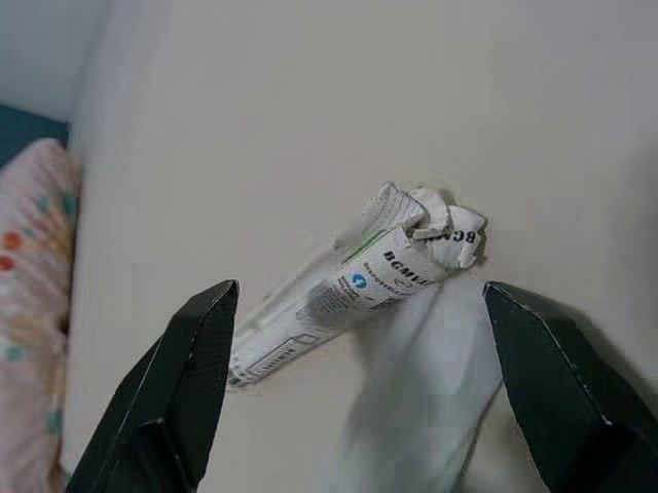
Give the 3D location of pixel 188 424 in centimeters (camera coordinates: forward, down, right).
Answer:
(7.3, 3.3, -2.4)

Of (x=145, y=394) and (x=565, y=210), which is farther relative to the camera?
(x=565, y=210)

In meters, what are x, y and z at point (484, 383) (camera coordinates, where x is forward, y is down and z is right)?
(0.104, 0.036, 0.039)

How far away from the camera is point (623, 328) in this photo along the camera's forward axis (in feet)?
0.28

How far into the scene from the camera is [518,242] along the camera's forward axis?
101mm

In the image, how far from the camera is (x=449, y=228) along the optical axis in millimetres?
104

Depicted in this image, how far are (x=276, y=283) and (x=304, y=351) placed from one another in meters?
0.04

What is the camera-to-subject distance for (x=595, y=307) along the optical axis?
89mm

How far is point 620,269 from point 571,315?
0.01 meters

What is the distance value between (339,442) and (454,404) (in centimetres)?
4.4

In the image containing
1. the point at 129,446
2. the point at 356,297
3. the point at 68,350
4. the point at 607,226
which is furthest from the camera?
the point at 68,350

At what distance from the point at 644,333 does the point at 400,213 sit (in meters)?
0.06

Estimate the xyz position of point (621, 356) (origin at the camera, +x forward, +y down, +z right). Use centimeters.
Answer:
(8.4, 2.4, 6.0)

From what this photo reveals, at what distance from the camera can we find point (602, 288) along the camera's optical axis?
0.09 metres

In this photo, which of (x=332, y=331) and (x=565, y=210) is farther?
(x=332, y=331)

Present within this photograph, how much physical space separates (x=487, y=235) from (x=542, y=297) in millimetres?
21

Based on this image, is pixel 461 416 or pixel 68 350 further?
pixel 68 350

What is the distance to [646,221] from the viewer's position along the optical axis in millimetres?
83

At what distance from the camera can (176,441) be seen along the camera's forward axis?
69 mm

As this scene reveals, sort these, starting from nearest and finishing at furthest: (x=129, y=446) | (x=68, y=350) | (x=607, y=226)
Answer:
(x=129, y=446) < (x=607, y=226) < (x=68, y=350)

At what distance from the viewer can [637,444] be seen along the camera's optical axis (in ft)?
0.20

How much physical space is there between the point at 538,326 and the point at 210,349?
0.214ft

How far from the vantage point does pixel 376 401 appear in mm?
125
